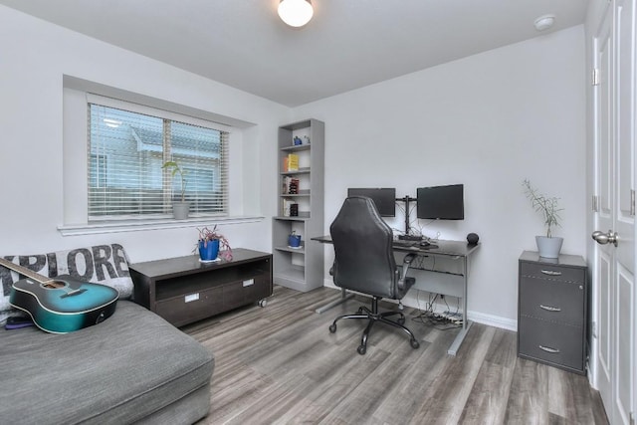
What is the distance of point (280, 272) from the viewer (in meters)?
4.00

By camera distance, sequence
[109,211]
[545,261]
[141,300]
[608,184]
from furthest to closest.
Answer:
[109,211] > [141,300] > [545,261] > [608,184]

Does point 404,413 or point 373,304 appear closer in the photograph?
point 404,413

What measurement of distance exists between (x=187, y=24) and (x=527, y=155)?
9.62 feet

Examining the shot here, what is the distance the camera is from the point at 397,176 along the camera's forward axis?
3.23 m

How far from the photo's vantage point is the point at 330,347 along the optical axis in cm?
225

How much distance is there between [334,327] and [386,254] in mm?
846

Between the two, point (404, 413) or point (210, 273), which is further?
point (210, 273)

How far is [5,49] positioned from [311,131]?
2.68 metres

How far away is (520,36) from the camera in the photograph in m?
2.40

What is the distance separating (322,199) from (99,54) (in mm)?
2641

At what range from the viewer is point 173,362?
4.59 ft

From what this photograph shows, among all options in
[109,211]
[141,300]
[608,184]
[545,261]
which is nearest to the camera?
[608,184]

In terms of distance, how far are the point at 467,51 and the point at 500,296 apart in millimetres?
2225

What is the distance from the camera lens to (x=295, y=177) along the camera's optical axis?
4.13 m

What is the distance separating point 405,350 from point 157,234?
8.18ft

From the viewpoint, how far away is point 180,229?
3.09 meters

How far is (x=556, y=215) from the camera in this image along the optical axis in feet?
7.72

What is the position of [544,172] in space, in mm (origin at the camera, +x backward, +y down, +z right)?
(-2400, -326, 1854)

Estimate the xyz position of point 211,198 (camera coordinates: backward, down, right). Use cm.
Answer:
(-367, -17, -134)

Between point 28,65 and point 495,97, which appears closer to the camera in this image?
point 28,65

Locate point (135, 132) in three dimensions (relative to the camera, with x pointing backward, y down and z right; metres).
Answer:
(-3.00, -0.81, -1.87)

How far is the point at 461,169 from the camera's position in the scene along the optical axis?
2803 mm
